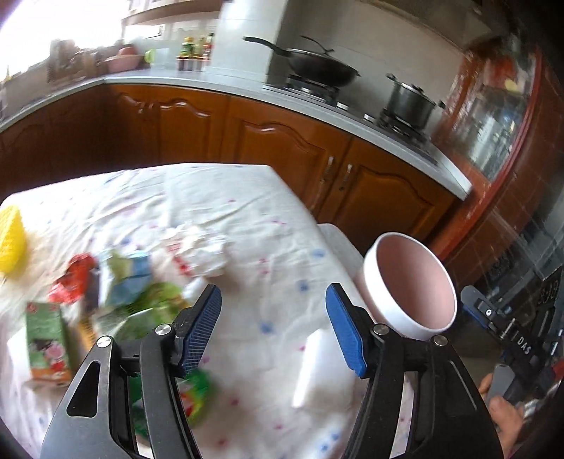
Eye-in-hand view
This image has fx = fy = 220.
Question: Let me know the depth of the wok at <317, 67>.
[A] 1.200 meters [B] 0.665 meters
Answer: [B]

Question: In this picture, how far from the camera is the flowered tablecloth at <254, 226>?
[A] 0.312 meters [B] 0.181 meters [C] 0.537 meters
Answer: [A]

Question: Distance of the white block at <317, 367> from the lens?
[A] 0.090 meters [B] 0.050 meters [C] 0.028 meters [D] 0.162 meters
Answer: [D]

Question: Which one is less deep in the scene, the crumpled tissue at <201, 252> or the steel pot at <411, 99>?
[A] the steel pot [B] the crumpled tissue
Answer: [B]

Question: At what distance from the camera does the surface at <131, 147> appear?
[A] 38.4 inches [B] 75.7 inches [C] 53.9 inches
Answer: [A]

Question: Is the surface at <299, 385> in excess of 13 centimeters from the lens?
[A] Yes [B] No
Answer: [A]

